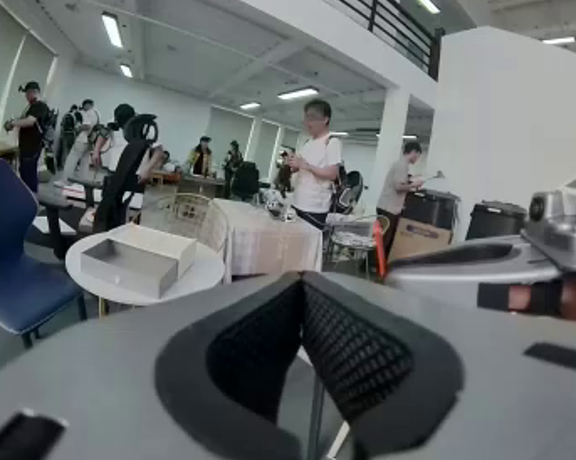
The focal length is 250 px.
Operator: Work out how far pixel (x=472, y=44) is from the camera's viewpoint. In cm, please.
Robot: Around 264.7 centimeters.
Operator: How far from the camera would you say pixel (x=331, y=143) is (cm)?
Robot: The camera is 174.5 centimeters from pixel (x=331, y=143).
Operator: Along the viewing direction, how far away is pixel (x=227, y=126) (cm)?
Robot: I'd estimate 552.1 centimeters.
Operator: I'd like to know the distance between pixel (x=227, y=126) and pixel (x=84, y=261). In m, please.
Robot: Around 5.595 meters, point to point.
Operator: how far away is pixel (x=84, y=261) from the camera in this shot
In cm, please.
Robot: The camera is 59.2 centimeters from pixel (x=84, y=261).
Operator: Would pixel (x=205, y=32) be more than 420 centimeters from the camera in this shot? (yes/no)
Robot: no
